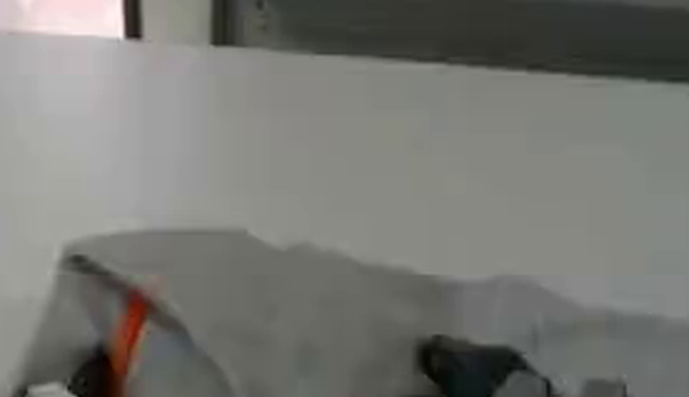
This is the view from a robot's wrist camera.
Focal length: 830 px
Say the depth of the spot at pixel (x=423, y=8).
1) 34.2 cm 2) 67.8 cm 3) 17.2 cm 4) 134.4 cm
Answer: 4) 134.4 cm
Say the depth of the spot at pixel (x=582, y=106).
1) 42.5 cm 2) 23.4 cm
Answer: 1) 42.5 cm
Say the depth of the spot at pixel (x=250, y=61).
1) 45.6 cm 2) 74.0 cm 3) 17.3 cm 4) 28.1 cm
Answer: 1) 45.6 cm
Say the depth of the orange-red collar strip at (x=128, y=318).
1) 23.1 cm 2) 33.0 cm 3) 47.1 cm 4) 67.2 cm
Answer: 1) 23.1 cm
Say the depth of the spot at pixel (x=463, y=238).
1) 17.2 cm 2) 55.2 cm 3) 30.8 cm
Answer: 3) 30.8 cm
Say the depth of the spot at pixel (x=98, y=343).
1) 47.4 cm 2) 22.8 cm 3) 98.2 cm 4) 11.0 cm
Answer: 2) 22.8 cm
